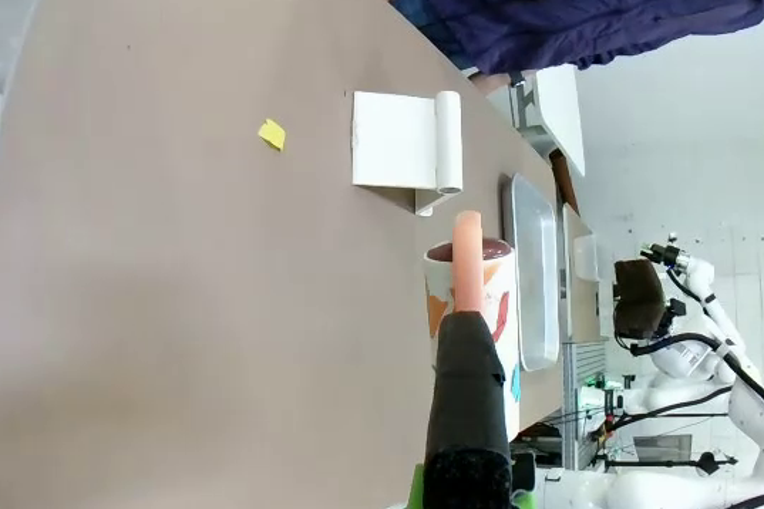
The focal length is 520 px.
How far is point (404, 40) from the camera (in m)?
0.591
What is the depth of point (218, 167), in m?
0.343
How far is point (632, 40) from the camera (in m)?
0.751
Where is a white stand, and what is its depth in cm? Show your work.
Location: (406, 137)
Edge pixels: (353, 154), (461, 153)
Apparent span = sqrt((461 - 353)^2 + (154 - 153)^2) = 108 px
Actual span ≈ 10.9 cm
Distance = focal length * actual span / apparent span = 520 * 10.9 / 108 = 52.5 cm
